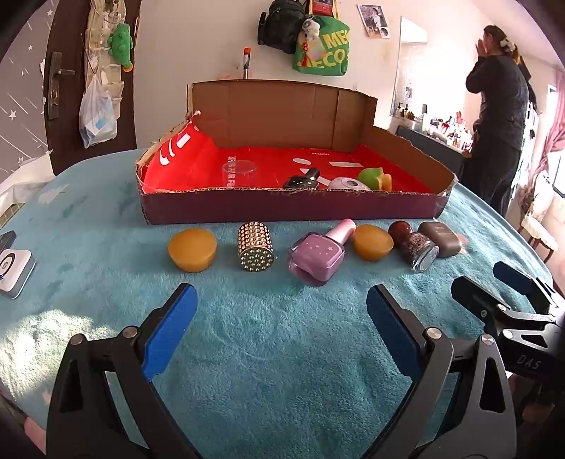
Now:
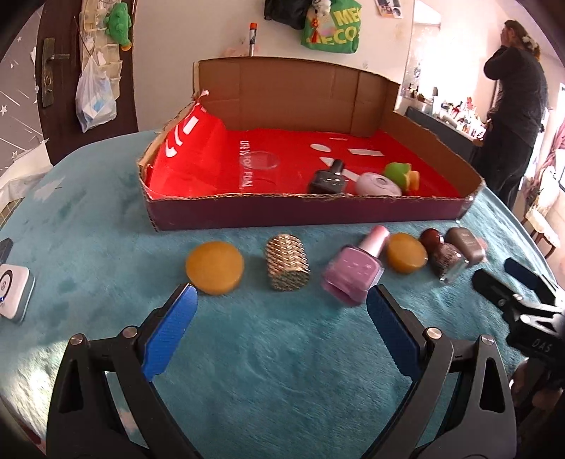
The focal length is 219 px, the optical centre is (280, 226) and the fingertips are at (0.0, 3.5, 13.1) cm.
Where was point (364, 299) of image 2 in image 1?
[327, 279]
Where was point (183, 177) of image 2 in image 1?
[174, 182]
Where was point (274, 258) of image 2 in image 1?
[243, 239]
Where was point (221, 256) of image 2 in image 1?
[197, 239]
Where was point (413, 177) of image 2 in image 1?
[386, 179]
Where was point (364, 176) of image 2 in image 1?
[336, 179]
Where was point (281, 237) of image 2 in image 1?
[250, 224]
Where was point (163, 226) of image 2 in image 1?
[153, 220]
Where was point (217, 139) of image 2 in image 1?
[207, 154]
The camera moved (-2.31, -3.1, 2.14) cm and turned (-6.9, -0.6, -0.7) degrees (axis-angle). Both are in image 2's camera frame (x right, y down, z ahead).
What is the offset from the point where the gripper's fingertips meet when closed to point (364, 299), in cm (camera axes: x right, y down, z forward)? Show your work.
Same point in image 1: (327, 279)
Lens distortion: too large to triangulate
Estimated depth ≈ 13.8 cm
Right of the camera ≈ 5.9 cm
Down from the camera ≈ 5.1 cm
From the fingertips = (right, down, depth) - fingertips = (5.9, 5.1, 13.8) - (0.0, 3.5, 13.1) = (5.9, 1.6, 0.7) cm
Between the fingers? no
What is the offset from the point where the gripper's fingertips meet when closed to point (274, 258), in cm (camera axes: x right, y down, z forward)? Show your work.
Same point in image 1: (243, 239)
Lens distortion: small
Corrected for the turn = (243, 239) rotated by (6.9, 0.6, 0.7) degrees = (245, 212)
Shift in y = 212 - 258 = -46 px
Pixels from centre = 212 - 226 = -14 px
Depth = (focal length * move down - pixels from centre * move ahead) / shift = (219 * (-3.1) - (-14) * 2.14) / (-46) = (-678.9 - (-29.96)) / (-46) = -648.94 / (-46) = 14.1 cm
Right of the camera = (x - centre x) * depth / focal length = (274 - 280) * 14.1 / 219 = -0.4 cm
Down from the camera = (y - centre y) * depth / focal length = (258 - 226) * 14.1 / 219 = 2.1 cm
From the fingertips = (right, down, depth) - fingertips = (-0.4, 2.1, 14.1) - (0.0, 3.5, 13.1) = (-0.4, -1.4, 1.0) cm
Between the fingers? maybe
